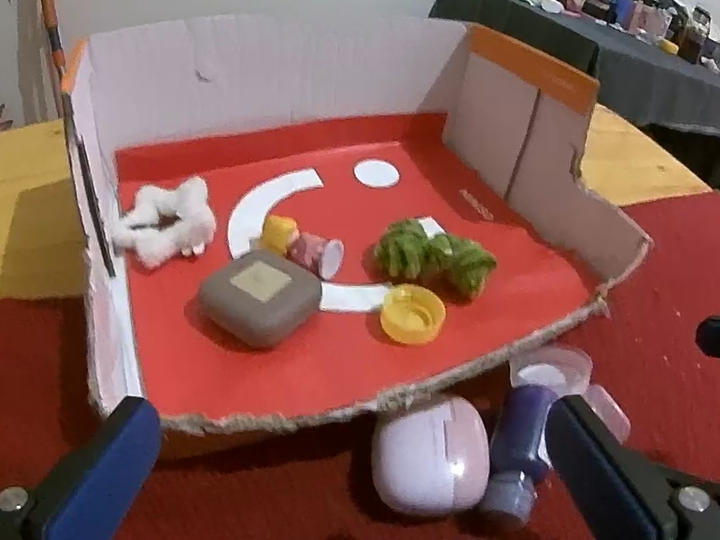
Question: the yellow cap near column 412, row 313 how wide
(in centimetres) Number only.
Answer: 3.0

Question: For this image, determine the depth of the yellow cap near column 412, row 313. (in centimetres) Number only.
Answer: 22.7

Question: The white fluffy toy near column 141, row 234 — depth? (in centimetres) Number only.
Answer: 24.0

